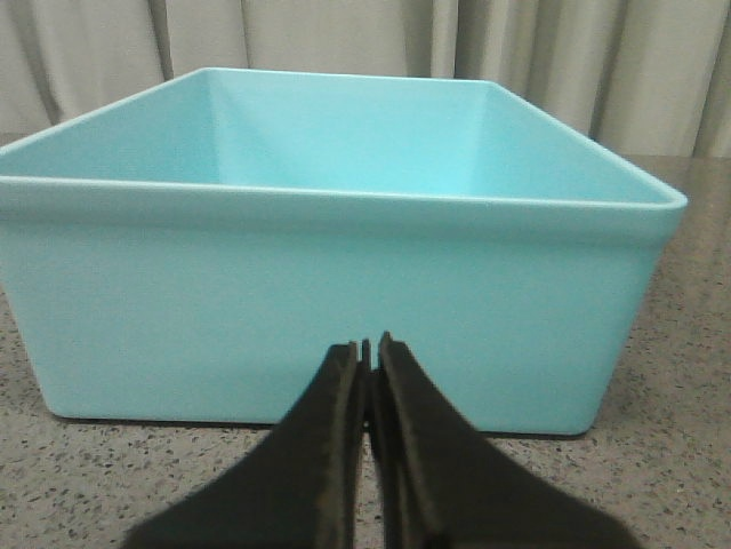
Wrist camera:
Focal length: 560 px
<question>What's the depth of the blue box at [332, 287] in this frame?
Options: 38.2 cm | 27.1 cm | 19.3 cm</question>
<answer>19.3 cm</answer>
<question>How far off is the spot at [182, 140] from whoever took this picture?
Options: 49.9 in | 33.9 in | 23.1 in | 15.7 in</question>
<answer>15.7 in</answer>
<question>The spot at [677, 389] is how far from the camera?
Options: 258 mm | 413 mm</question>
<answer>258 mm</answer>
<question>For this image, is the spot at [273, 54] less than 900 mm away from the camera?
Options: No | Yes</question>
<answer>Yes</answer>
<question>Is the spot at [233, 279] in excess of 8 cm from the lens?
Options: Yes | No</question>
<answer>Yes</answer>
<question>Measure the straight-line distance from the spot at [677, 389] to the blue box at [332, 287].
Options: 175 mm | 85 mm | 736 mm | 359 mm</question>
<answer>175 mm</answer>
